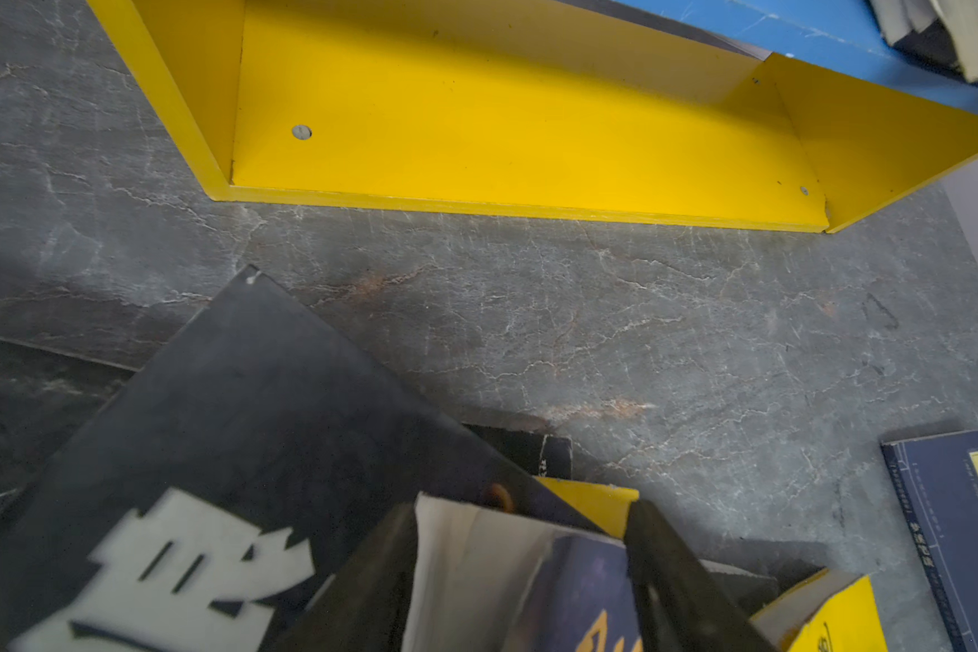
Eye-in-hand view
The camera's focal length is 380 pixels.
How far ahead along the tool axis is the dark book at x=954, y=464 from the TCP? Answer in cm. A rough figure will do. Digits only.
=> 15
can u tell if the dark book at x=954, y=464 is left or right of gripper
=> right
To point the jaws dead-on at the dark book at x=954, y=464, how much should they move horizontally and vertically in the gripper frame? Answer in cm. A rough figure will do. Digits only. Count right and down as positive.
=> 36, 15
